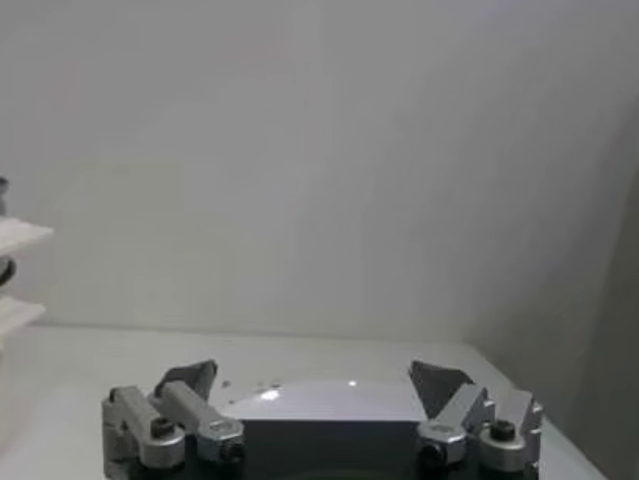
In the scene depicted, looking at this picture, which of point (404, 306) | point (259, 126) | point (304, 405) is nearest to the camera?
point (304, 405)

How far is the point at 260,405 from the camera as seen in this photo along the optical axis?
518 millimetres

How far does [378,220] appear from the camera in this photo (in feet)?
2.291

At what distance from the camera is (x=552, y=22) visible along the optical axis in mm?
677

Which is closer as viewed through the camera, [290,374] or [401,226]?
[290,374]

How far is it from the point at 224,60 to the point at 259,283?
29.1 centimetres

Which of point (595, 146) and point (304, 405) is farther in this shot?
point (595, 146)

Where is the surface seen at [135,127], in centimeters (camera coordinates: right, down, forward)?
(-23.6, -14.3, 64.6)

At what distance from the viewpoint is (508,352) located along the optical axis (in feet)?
2.476

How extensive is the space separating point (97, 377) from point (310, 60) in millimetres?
457

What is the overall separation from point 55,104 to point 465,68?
1.728 feet

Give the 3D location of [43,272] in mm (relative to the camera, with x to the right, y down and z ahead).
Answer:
(-372, 43, 665)

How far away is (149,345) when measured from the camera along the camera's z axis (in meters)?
0.642

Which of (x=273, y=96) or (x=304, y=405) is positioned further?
(x=273, y=96)

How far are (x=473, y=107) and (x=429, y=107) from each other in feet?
0.192

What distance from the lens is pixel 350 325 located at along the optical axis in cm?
72.0

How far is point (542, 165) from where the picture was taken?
2.328 ft

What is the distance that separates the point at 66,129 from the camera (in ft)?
2.096

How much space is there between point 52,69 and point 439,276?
574 millimetres

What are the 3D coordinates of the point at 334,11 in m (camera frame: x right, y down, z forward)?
(0.017, -0.284, 0.646)

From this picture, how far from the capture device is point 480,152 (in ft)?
2.287

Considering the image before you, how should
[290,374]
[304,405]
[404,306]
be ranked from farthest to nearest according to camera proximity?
[404,306] → [290,374] → [304,405]

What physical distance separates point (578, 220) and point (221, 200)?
0.492 meters
